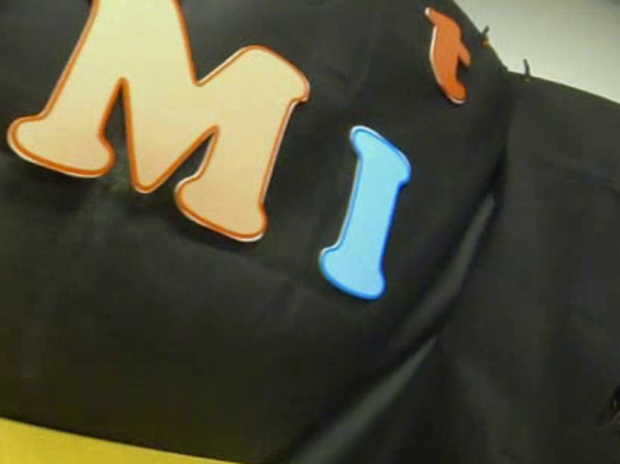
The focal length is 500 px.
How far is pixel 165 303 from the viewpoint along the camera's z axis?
1.817ft

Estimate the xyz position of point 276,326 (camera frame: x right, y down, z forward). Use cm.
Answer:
(-4.7, 14.9, 68.2)

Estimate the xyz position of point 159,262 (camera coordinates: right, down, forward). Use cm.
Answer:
(-17.3, 4.0, 54.1)

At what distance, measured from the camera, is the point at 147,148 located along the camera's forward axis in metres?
0.512

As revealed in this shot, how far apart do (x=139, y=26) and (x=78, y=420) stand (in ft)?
1.783

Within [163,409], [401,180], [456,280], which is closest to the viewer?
[163,409]

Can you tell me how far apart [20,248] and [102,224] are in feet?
0.309

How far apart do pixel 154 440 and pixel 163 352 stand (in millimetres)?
153

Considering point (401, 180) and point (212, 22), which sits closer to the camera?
point (212, 22)

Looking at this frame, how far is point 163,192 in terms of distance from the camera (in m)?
0.533

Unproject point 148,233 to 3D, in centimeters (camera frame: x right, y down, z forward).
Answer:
(-17.9, 0.1, 52.7)

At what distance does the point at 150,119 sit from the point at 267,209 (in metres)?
0.201

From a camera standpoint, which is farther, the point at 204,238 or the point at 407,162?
the point at 407,162

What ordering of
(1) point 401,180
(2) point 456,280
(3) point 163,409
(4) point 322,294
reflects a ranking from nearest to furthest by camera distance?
(3) point 163,409 < (4) point 322,294 < (1) point 401,180 < (2) point 456,280

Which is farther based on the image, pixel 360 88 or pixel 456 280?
pixel 456 280

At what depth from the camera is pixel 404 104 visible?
84.8 centimetres

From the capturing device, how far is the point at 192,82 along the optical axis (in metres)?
0.546

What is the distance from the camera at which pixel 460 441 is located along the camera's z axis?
91.7cm

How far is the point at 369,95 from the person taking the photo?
0.776 meters

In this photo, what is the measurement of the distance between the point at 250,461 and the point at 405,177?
59.9 centimetres

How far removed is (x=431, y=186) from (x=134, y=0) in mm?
612

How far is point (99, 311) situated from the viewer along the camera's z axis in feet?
1.635

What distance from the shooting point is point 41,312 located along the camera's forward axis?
452 mm
